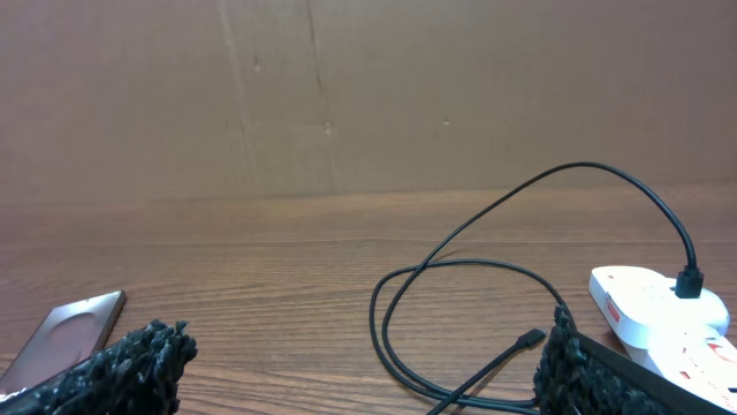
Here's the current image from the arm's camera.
What distance is the connector seen at (689, 283) from the robot's fingertips in millimeters? Format: JSON
=> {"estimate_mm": 284}
